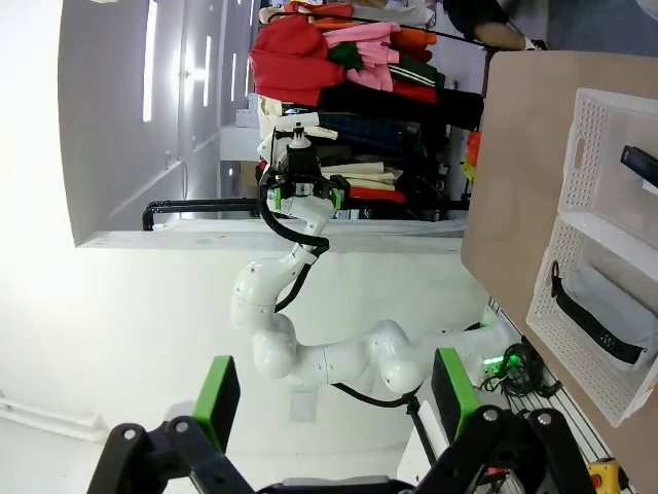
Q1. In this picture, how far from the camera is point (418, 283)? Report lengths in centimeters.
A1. 208.2

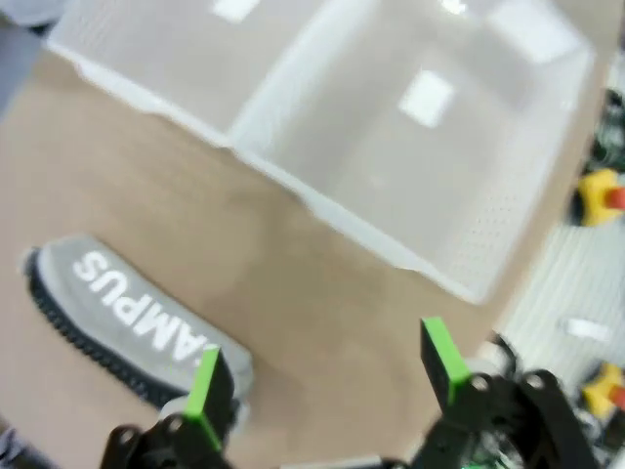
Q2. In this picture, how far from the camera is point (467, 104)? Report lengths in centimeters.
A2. 33.1

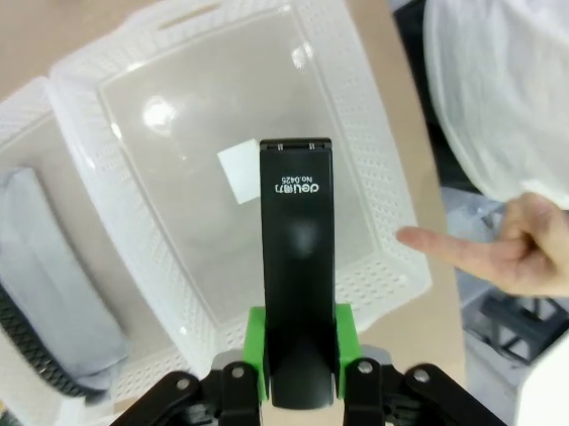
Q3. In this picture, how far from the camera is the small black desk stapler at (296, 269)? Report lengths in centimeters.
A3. 13.2

